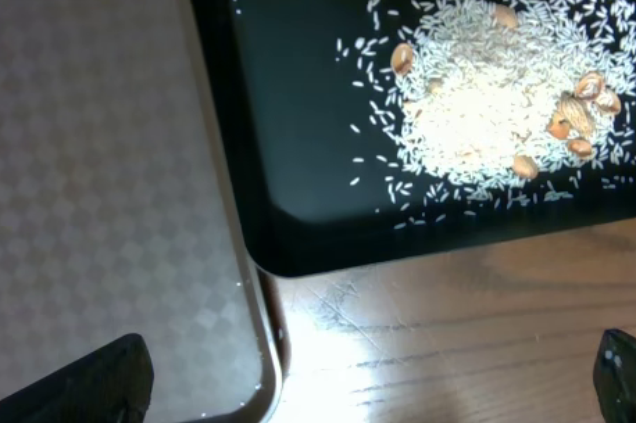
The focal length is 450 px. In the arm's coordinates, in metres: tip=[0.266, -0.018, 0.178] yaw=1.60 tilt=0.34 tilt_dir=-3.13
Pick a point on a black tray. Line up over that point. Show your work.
Black tray: pixel (317, 230)
Spot straight below the gripper: (363, 236)
Gap right in the image ≈ -0.029 m
Gap up in the image ≈ 0.003 m
Image right, in the arm's axes = (cos(yaw), sin(yaw)) = (cos(1.60), sin(1.60)) = (-0.029, 1.000)
Image up, in the arm's axes = (-sin(yaw), cos(yaw)) = (-1.000, -0.029)
Move = gap right × image right + gap up × image up = -0.029 × (-0.029, 1.000) + 0.003 × (-1.000, -0.029) = (-0.002, -0.029) m
Target = tip + move = (0.266, -0.018) + (-0.002, -0.029) = (0.264, -0.047) m
Distance to move = √((-0.002)² + (-0.029)²) = 0.029 m
Lined up to begin with (within 0.02 m)? 0.029 ≥ 0.02, so no
